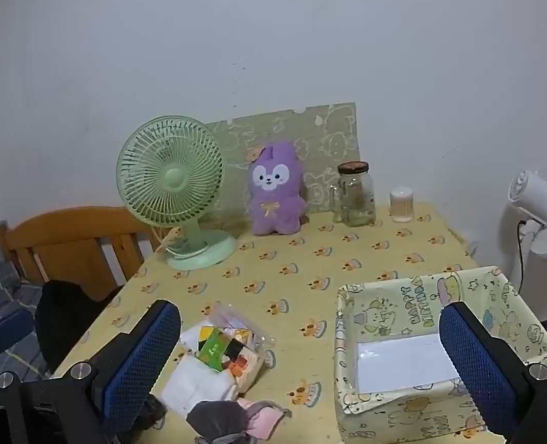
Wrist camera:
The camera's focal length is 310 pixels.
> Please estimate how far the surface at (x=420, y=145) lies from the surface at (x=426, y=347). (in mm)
581 millimeters
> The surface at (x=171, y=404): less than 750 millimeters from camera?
Yes
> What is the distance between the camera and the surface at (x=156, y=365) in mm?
91 millimeters
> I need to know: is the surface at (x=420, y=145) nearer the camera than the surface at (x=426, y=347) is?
No
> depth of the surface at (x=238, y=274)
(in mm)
614 millimeters
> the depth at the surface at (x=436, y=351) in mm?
317 millimeters
